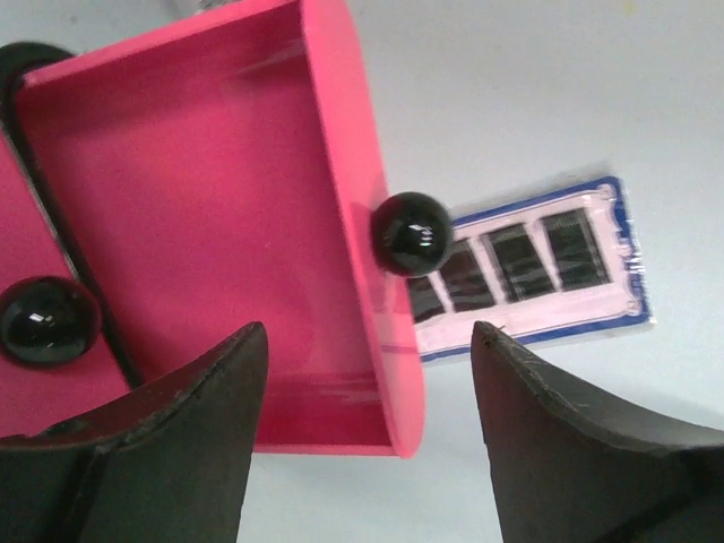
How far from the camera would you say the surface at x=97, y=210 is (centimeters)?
23.0

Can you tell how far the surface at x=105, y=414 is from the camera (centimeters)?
8.1

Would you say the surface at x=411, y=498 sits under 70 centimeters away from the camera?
Yes.

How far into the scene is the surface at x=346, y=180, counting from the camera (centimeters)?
15.3

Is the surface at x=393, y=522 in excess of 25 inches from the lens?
No.

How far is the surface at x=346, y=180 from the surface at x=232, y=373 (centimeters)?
7.2

